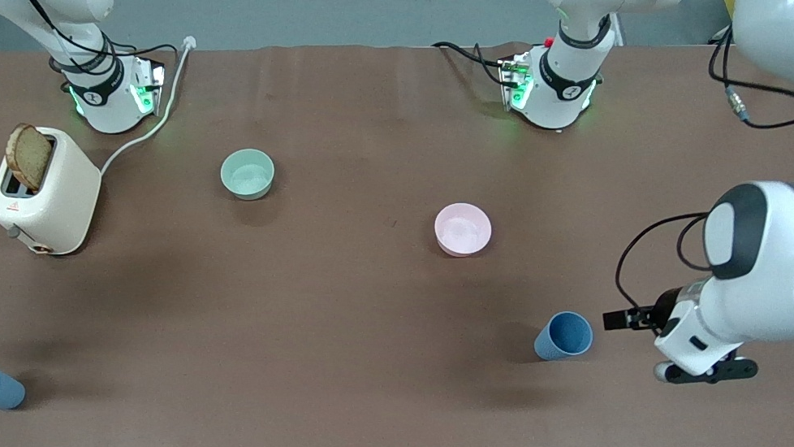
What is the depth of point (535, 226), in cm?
119.1
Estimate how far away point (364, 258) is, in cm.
117.1
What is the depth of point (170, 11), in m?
2.535
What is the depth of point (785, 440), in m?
1.016
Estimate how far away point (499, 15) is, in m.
2.481
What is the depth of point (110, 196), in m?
1.244
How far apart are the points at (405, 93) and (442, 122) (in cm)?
11.7
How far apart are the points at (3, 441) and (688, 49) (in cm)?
182.6
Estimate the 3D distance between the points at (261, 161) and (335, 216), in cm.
21.6
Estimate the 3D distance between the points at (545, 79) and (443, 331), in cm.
60.9
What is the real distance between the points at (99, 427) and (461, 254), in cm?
82.5
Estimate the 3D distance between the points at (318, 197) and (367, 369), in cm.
41.4
